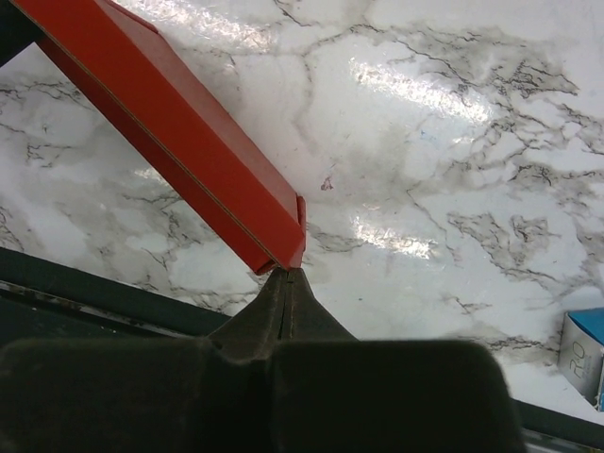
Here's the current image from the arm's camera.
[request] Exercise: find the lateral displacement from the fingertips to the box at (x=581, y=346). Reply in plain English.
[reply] The left/right displacement of the box at (x=581, y=346) relative to the tool tip is 189 millimetres to the right.
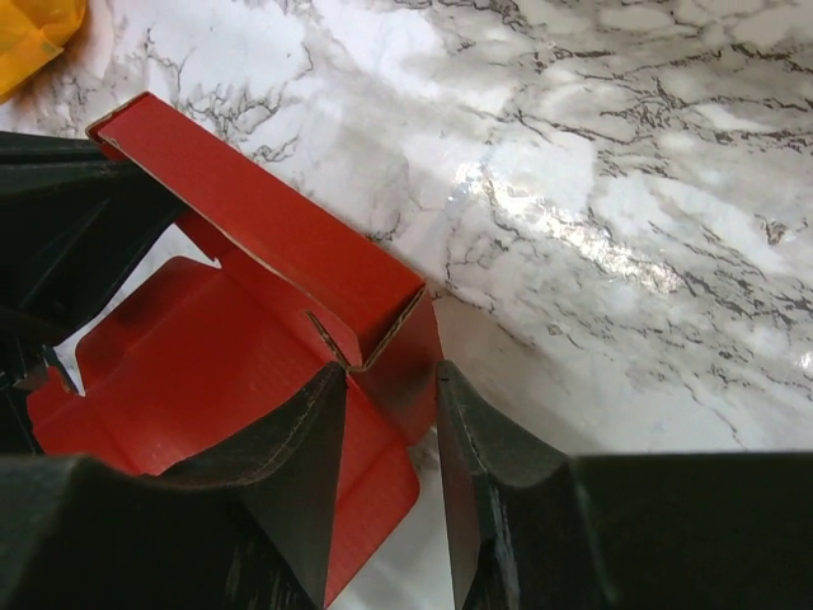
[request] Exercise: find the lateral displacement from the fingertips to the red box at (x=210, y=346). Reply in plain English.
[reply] The left/right displacement of the red box at (x=210, y=346) relative to the tool tip is 73 millimetres to the left.
